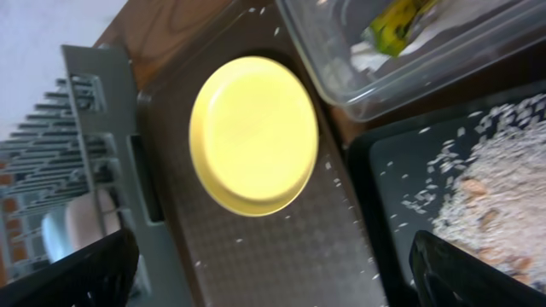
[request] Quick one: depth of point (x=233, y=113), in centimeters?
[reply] About 35.2 cm.
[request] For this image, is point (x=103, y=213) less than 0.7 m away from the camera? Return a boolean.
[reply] True
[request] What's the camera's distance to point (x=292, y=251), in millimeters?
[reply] About 325 mm.
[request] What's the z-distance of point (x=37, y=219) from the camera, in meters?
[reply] About 0.690 m.
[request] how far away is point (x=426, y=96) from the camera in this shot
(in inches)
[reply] About 9.3 in.
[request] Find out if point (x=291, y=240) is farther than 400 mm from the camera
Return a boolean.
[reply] False
